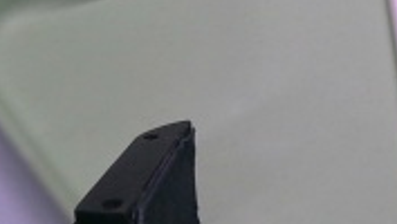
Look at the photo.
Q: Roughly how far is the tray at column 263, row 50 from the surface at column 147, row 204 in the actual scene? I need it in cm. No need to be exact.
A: roughly 15 centimetres
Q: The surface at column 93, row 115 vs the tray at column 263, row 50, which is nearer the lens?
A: It's the surface at column 93, row 115.
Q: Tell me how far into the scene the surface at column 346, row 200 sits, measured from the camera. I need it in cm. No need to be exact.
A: Estimated at 18 centimetres.
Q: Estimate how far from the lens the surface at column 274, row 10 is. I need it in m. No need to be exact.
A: The surface at column 274, row 10 sits about 0.23 metres away.
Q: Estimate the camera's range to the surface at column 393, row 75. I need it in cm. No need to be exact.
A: It's roughly 22 centimetres from the lens.
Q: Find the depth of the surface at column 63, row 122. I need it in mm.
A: It's about 178 millimetres away.
